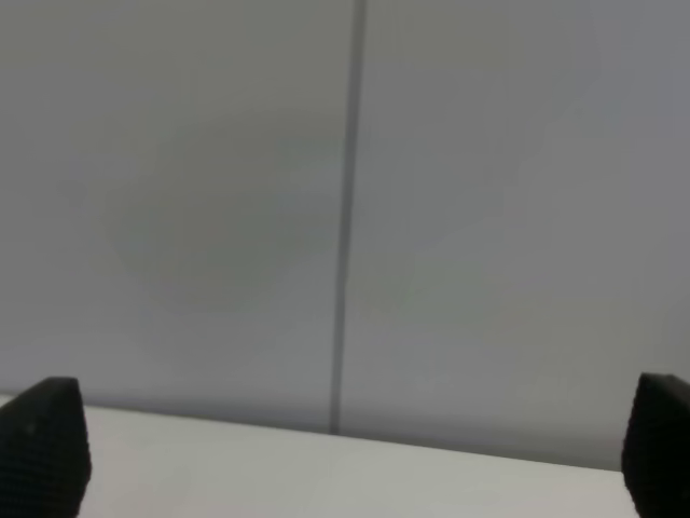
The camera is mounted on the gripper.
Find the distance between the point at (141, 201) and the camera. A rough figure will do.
The distance between the lens and the point at (141, 201) is 24 in.
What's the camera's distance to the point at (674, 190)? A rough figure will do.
The estimated depth of the point at (674, 190) from the camera is 21 in.
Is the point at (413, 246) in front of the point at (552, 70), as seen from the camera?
no
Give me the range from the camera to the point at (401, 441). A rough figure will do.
The distance from the camera to the point at (401, 441) is 29 in.
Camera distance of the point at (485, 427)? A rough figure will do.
From the viewpoint of this photo, the point at (485, 427) is 27 in away.
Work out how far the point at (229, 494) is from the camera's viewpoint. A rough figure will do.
The point at (229, 494) appears at a camera distance of 25 in.
